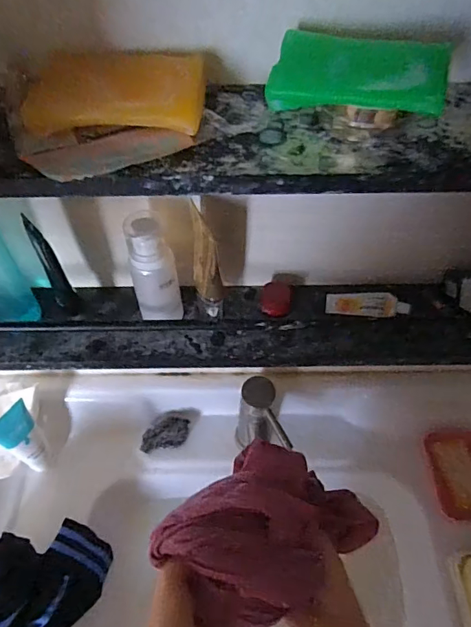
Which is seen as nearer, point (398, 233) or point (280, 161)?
point (280, 161)

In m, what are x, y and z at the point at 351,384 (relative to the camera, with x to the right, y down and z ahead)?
(0.189, 0.116, 0.761)

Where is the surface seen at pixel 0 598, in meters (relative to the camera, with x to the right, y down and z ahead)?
(-0.271, 0.329, 0.541)

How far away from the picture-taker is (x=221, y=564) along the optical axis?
15.51 inches

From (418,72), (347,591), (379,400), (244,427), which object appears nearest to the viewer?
(418,72)

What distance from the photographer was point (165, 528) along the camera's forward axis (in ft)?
1.340

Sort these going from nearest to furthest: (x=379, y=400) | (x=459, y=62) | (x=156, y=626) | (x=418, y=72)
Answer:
(x=418, y=72)
(x=459, y=62)
(x=156, y=626)
(x=379, y=400)

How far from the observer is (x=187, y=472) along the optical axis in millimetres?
729

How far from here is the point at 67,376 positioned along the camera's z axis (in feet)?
2.379

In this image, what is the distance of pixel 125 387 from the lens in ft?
2.456

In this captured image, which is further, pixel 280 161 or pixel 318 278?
pixel 318 278

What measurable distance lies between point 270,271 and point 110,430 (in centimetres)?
40.2

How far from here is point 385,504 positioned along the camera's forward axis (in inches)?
28.67

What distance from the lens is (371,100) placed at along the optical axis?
0.917 ft

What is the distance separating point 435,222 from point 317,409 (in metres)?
0.401

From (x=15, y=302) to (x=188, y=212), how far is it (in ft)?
0.688

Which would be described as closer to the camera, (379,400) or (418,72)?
(418,72)

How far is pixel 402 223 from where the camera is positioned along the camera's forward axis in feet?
1.600

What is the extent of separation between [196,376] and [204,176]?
480 millimetres

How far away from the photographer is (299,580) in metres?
0.432

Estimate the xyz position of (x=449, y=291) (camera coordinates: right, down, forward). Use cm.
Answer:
(21.9, -2.3, 48.0)

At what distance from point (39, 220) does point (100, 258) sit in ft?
0.248

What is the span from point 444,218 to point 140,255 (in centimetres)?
30.0
